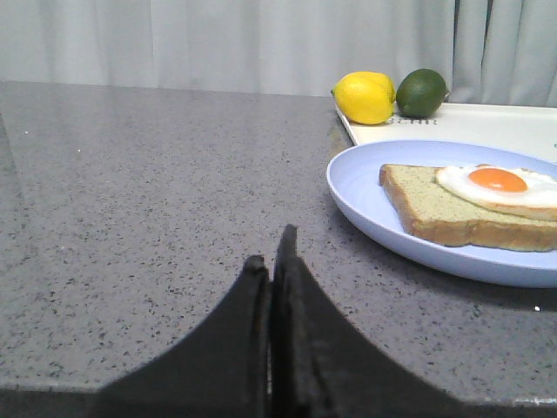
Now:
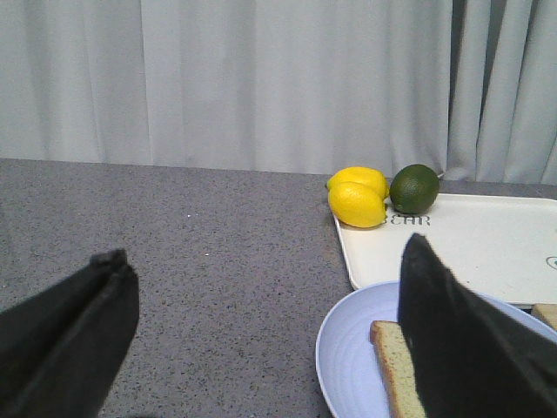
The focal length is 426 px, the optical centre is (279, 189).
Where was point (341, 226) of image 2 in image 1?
[348, 124]
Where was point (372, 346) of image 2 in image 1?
[381, 187]
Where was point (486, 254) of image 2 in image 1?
[495, 141]
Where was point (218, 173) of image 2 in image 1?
[222, 95]
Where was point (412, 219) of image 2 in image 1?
[419, 121]
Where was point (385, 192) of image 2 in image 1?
[392, 94]
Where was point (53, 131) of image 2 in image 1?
[58, 53]
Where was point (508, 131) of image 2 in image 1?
[513, 48]
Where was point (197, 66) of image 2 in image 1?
out of view
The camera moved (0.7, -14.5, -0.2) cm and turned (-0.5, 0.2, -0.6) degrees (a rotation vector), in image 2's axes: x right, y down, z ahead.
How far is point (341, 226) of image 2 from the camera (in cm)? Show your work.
Same point in image 1: (348, 124)
Lens distortion: small
With the camera's turn undone = (348, 124) rotated by (0.5, -0.2, 0.6) degrees = (347, 121)
Disparity in y = 121 - 226 = -105 px
Pixels from centre = 121 - 189 = -68 px
Depth = (focal length * move down - pixels from centre * move ahead) / disparity = (426 * (-14.5) - (-68) * (-0.2)) / (-105) = (-6177 - 13.6) / (-105) = -6190.6 / (-105) = 59.0 cm
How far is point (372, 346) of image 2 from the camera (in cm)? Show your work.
Same point in image 1: (381, 187)
Lens distortion: small
With the camera's turn undone = (381, 187) rotated by (0.5, -0.2, 0.6) degrees = (379, 184)
Disparity in y = 184 - 346 = -162 px
Pixels from centre = 184 - 189 = -5 px
Depth = (focal length * move down - pixels from centre * move ahead) / disparity = (426 * (-14.5) - (-5) * (-0.2)) / (-162) = (-6177 - 1) / (-162) = -6178 / (-162) = 38.1 cm
